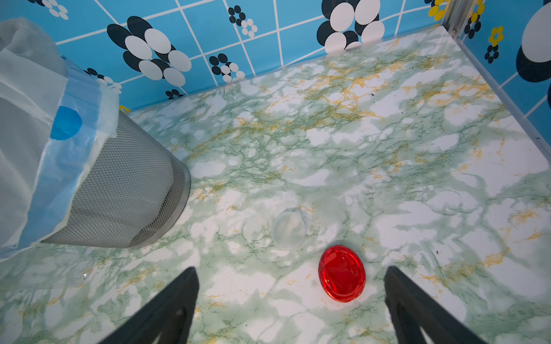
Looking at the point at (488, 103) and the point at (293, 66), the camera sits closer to the point at (488, 103).
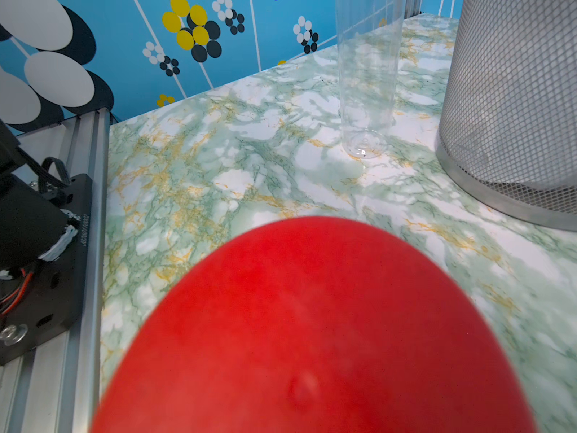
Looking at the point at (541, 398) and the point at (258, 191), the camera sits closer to the point at (541, 398).
